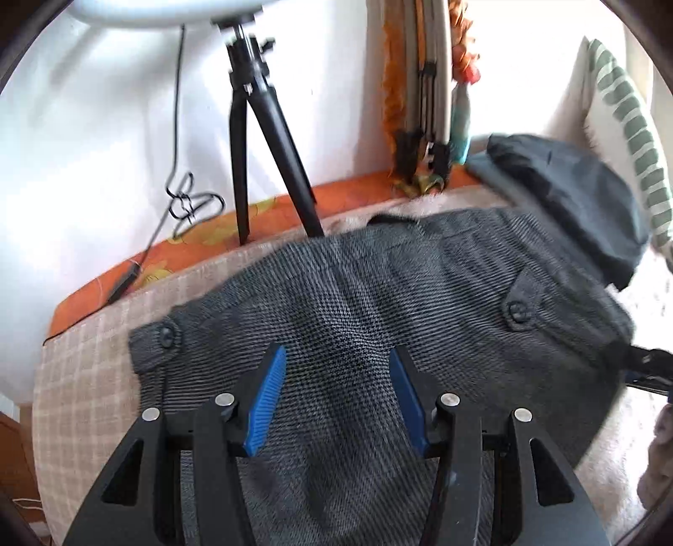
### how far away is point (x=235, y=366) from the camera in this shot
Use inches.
5.1 in

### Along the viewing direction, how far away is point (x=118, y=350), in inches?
7.2 in

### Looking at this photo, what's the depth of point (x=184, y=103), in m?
0.180 m

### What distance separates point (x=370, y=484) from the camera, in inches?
3.4 in

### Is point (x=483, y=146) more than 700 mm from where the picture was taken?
No

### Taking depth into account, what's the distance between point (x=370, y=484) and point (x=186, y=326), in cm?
14.6 cm

